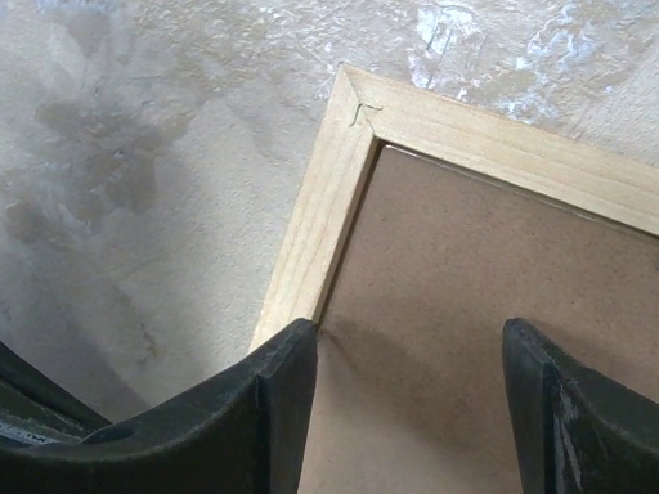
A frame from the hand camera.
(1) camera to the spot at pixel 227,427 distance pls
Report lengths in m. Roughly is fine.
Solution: That's 0.08 m.
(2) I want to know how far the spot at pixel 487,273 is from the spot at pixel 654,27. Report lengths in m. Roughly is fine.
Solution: I'd say 0.08 m.
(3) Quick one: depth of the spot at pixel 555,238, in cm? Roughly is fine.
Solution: Close to 14 cm.
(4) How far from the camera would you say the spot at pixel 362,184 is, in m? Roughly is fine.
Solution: 0.15 m.
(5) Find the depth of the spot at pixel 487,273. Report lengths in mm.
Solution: Roughly 145 mm.
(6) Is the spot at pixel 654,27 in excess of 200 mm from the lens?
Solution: No
